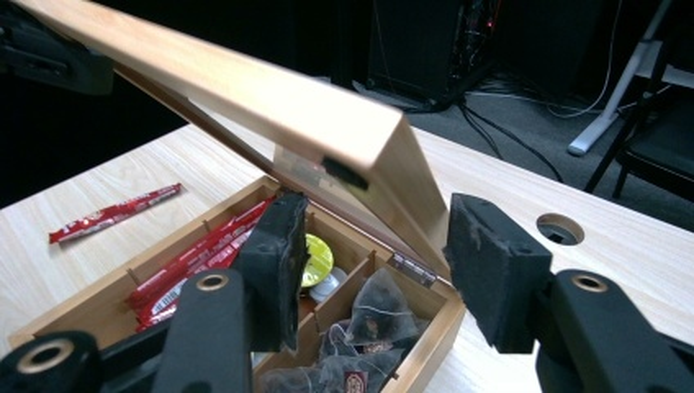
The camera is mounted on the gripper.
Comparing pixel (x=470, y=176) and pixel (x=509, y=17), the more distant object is pixel (x=509, y=17).
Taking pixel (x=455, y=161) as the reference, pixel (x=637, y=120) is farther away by 392 millimeters.
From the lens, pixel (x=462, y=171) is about 485 millimeters away.
